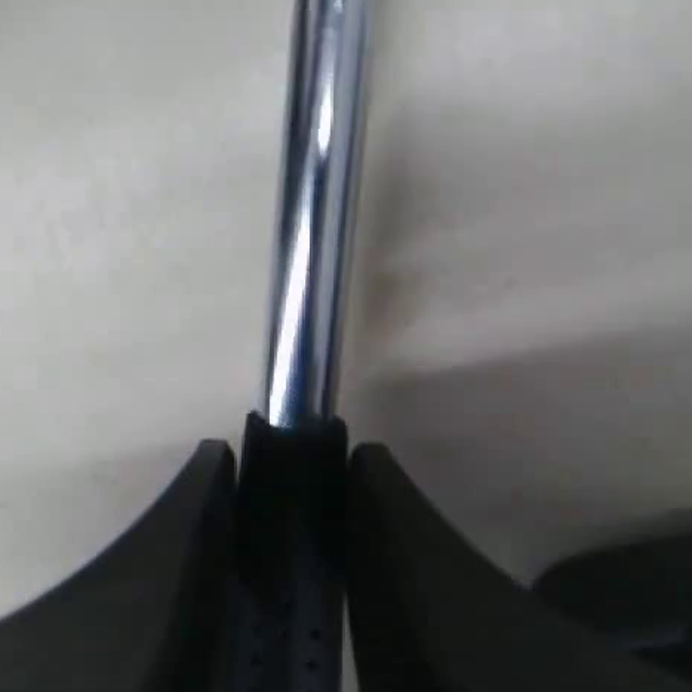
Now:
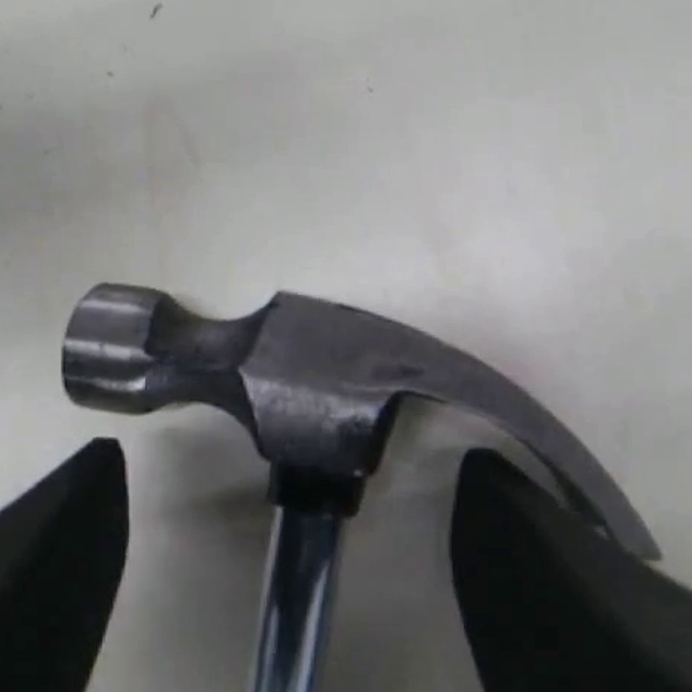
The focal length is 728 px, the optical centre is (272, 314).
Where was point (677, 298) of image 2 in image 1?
out of view
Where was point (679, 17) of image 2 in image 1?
out of view
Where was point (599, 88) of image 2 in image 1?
out of view
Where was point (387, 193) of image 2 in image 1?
out of view
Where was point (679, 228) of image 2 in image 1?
out of view
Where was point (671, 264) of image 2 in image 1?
out of view
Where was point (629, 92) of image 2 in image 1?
out of view
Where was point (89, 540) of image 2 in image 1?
on the gripper
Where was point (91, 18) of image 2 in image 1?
out of view
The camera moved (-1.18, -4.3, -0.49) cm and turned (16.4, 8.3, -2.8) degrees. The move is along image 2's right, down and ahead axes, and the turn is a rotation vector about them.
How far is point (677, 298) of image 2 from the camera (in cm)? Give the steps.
In image 1: out of view, so can't triangulate
Depth ≈ 13.7 cm
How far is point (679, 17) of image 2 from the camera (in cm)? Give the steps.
In image 1: out of view, so can't triangulate
Depth ≈ 14.2 cm
